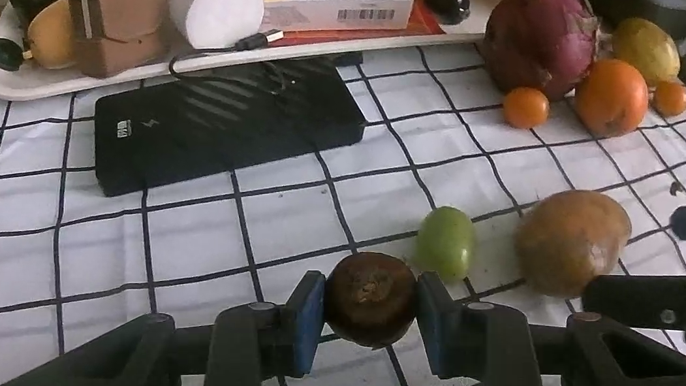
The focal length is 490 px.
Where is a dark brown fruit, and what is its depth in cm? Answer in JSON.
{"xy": [371, 306], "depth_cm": 13.9}
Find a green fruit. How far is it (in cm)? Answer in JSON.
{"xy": [444, 244], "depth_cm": 20.8}
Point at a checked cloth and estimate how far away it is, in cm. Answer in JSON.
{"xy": [49, 221], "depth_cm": 20.1}
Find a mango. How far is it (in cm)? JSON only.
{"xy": [572, 242], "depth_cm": 20.1}
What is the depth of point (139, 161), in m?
0.225
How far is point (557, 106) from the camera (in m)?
0.323
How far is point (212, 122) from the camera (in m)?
0.250
